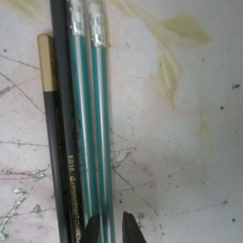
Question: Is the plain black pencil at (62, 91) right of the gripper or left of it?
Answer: Left.

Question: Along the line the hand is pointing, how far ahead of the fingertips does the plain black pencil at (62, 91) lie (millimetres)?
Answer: Around 19 millimetres.

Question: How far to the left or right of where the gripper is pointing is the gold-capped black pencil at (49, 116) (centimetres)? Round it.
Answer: Left 3 centimetres.

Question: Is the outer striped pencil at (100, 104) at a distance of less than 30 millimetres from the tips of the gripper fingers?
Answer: No.

